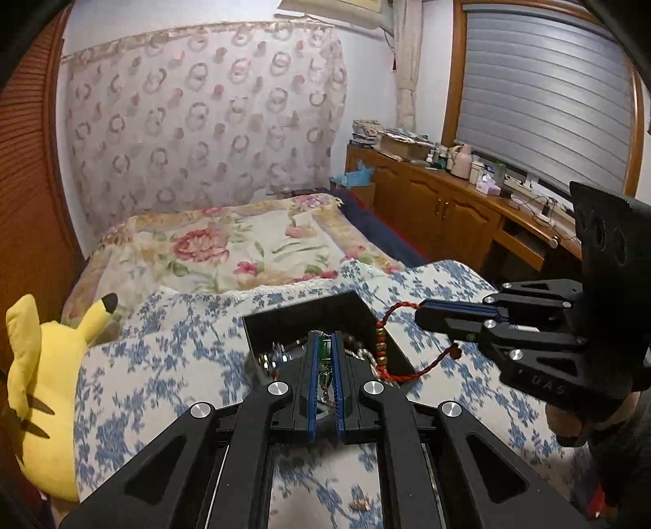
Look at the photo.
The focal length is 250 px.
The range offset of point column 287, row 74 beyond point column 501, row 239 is 0.376 meters.
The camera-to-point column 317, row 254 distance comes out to 0.957 meters.
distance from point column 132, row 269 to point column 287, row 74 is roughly 1.755 meters
